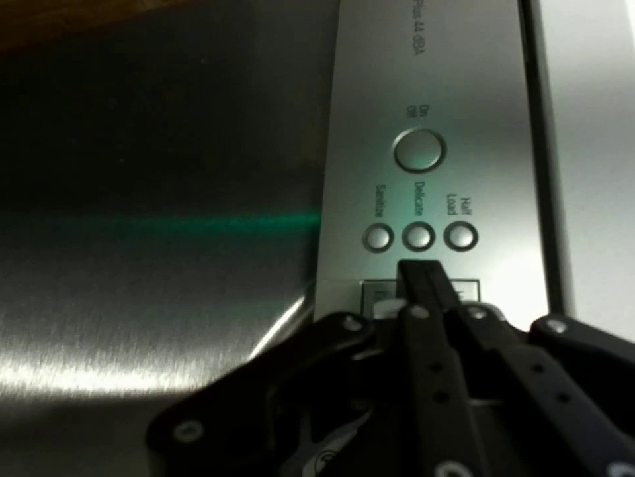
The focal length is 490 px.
In three-dimensional space, how far apart are the point at <587, 214> and the point at <614, 149>?
A. 1.2 in
B. 2.6 in
C. 1.8 in
Answer: A.
Is the point at <423, 309> at a shallower depth than the point at <305, 282>?
A. No
B. Yes
Answer: B.
So how far is the point at <423, 309> from the point at <503, 424>?
A. 0.9 in
B. 1.7 in
Answer: B.
How far would I have to move to get from the point at <296, 255> to the point at <305, 282> in a straight line?
A. 0.5 in
B. 1.0 in
Answer: A.
